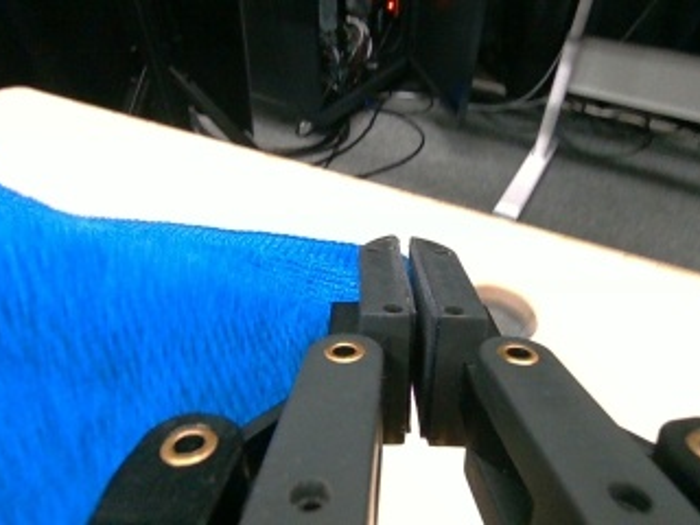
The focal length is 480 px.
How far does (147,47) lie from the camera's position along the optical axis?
1320 millimetres

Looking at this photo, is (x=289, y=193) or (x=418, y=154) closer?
(x=289, y=193)

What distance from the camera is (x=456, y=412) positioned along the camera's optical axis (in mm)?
81

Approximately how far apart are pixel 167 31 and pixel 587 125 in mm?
1410

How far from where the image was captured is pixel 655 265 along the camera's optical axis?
29.8cm

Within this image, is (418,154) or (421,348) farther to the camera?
(418,154)

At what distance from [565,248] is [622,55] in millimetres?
1191

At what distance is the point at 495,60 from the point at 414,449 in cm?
185.6

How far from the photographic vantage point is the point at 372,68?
5.711 feet

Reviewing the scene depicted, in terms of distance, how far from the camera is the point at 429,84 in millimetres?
1641

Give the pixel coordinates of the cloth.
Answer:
(66, 362)

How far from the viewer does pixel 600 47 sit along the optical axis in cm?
122.8

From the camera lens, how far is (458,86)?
1.40m

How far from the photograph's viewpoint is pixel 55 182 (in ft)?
1.26

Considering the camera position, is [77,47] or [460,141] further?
[460,141]

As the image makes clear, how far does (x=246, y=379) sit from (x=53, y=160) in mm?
385

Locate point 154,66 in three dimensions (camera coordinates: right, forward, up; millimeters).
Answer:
(-550, 1350, 552)

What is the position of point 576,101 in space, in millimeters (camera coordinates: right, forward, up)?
(830, 1706, 589)
